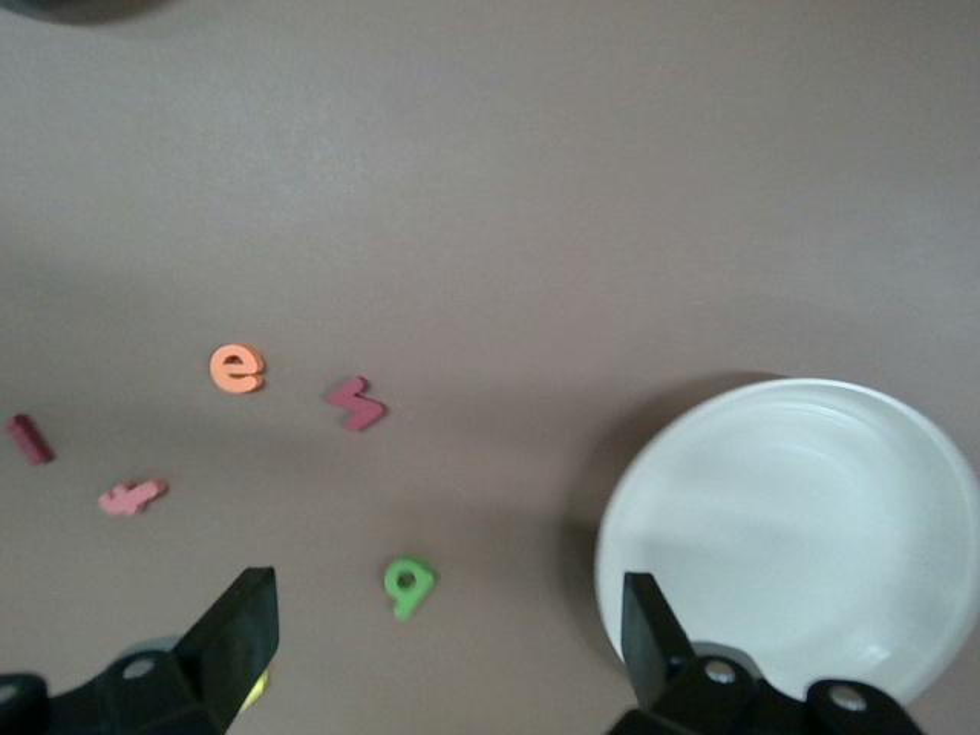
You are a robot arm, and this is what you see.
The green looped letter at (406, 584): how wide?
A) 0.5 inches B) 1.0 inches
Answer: B) 1.0 inches
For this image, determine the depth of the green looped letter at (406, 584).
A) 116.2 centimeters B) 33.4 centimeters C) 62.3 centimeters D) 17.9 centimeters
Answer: B) 33.4 centimeters
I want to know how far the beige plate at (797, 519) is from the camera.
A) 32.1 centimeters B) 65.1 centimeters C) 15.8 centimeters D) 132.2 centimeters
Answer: A) 32.1 centimeters
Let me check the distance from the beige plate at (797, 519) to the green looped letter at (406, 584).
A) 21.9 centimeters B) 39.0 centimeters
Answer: A) 21.9 centimeters
